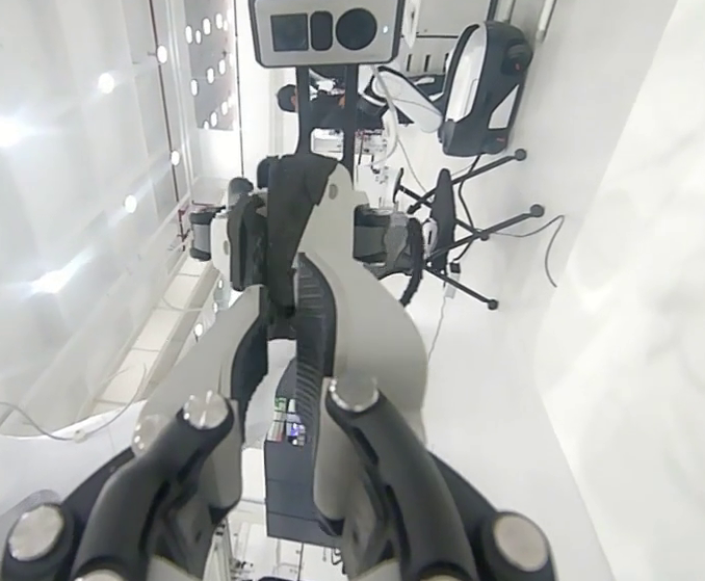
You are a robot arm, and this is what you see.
Q: Which has the larger distance to the camera, point (20, 304) or point (340, 296)? Reply in plain English.
A: Point (20, 304), I'd say.
Q: Which has the larger distance to the camera, point (686, 308) or point (223, 32)? Reply in plain English.
A: Point (223, 32), I'd say.
Q: Which has the larger distance to the camera, point (311, 240) or point (466, 260)? Reply in plain English.
A: Point (466, 260), I'd say.
